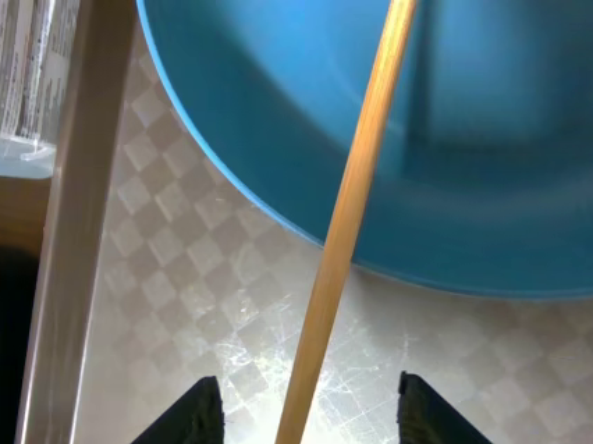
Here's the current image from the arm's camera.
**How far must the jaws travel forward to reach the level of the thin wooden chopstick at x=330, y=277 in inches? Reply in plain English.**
Along where the gripper points, the separation between its tips and the thin wooden chopstick at x=330, y=277 is 0.8 inches.

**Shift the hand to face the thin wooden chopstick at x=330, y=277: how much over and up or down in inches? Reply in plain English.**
For a straight-on approach to the thin wooden chopstick at x=330, y=277, shift the end effector 0.3 inches to the right and 0.8 inches up.

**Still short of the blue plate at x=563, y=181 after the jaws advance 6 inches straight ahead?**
No.

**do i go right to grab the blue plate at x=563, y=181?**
Yes.

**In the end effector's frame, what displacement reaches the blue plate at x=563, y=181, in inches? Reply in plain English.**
Using the gripper's own axes, the move from the fingertips to the blue plate at x=563, y=181 is 3.2 inches to the right, 1.3 inches up and 2.5 inches forward.

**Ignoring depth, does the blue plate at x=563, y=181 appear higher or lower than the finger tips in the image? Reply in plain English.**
The blue plate at x=563, y=181 is higher in the image.

